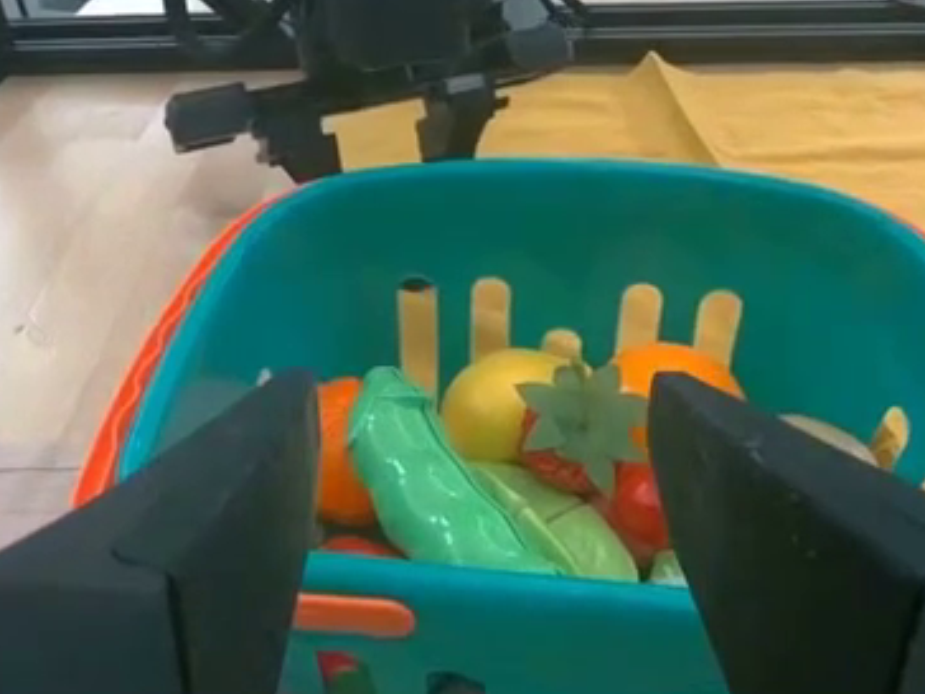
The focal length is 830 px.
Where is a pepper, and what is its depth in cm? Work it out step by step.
Position in the image: (445, 522)
Endpoints: (385, 529), (469, 467)
Apparent size = sqrt((469 - 385)^2 + (529 - 467)^2) = 104 px
Actual size: about 2.8 cm
Depth = focal length * actual size / apparent size = 830 * 2.8 / 104 = 22.3 cm
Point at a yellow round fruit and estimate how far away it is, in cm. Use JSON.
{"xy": [486, 408], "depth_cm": 26.9}
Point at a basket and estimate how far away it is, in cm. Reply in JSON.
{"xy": [875, 331], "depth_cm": 25.4}
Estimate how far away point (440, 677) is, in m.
0.202
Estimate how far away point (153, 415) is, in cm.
19.9
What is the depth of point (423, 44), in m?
0.314
